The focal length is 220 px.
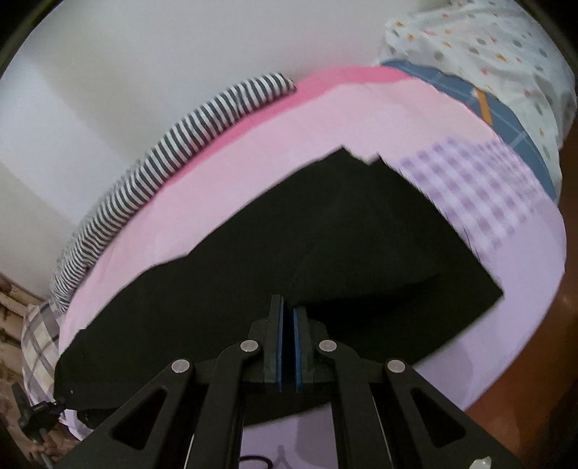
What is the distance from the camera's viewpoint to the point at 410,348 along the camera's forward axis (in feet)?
0.403

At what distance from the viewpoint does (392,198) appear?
18.1 cm

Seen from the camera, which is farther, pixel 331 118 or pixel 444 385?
pixel 331 118

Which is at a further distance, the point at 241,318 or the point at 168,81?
the point at 168,81

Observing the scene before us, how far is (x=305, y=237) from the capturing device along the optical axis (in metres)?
0.199

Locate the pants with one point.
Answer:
(325, 231)

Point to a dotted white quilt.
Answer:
[488,47]

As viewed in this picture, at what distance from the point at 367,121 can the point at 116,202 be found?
0.525 m

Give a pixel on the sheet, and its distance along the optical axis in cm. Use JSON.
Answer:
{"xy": [253, 137], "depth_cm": 36.1}

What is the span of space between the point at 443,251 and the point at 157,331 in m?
0.301

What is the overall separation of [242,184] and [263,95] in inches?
9.50

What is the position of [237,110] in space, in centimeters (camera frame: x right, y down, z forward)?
(-10.5, -27.9, 39.7)

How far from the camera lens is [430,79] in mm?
325

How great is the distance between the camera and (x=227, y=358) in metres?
0.068

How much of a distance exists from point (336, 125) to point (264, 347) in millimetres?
307

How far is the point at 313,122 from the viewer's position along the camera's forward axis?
12.31 inches

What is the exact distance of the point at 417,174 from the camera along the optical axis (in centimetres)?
19.5

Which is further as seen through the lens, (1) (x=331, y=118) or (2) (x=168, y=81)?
(2) (x=168, y=81)

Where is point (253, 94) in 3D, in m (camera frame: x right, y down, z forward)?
(-0.072, -0.311, 0.384)

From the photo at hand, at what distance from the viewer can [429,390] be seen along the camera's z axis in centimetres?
4.7
